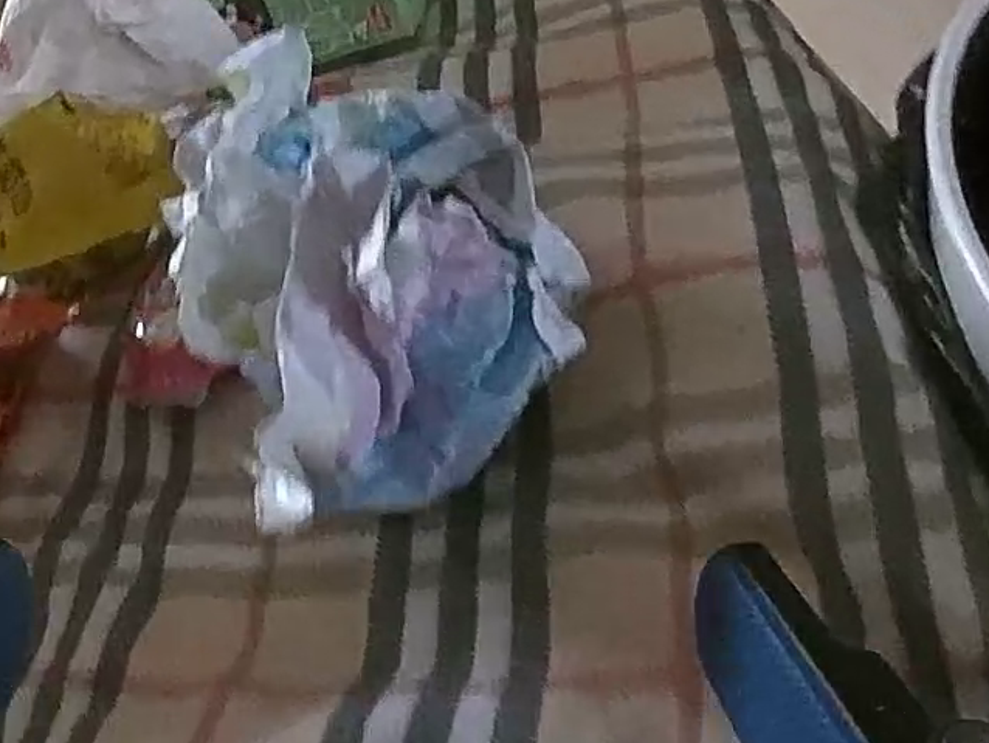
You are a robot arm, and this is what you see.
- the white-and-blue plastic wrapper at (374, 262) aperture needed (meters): 0.06
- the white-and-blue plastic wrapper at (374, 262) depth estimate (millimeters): 141
